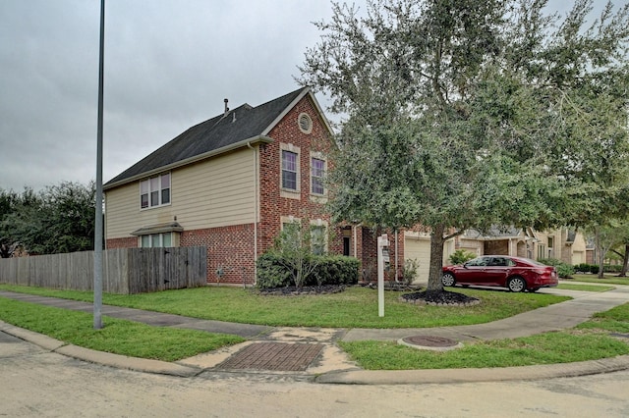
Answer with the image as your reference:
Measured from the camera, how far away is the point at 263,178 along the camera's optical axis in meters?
16.9

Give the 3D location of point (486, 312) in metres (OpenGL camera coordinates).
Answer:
(4.37, -2.63, -11.12)

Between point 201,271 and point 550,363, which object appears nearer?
point 550,363

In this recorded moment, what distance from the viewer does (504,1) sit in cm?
1139

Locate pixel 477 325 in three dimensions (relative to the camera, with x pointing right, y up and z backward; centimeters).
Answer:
(348, -249, -937)

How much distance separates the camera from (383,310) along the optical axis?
1040 centimetres

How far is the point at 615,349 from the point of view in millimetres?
7215

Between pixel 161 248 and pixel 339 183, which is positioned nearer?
pixel 339 183

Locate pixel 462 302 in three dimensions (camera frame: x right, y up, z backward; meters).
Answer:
(4.09, -2.59, -12.11)

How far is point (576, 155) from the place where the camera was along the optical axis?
9406 mm

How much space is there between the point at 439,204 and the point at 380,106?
3.01 m

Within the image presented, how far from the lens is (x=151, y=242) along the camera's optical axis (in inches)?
853

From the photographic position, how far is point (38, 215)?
105 feet

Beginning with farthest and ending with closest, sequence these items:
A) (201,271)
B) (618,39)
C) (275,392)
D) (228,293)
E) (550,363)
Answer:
1. (201,271)
2. (228,293)
3. (618,39)
4. (550,363)
5. (275,392)

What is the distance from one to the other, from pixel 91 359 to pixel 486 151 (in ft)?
28.7

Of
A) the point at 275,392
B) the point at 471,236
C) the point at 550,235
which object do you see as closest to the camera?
the point at 275,392

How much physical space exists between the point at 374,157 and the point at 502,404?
6.58 m

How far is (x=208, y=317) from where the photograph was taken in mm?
10281

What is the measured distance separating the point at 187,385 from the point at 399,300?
8386 mm

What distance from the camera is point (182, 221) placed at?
1997 cm

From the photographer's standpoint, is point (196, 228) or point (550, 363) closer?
point (550, 363)

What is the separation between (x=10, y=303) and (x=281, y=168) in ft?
34.2

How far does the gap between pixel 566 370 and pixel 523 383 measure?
0.96 m
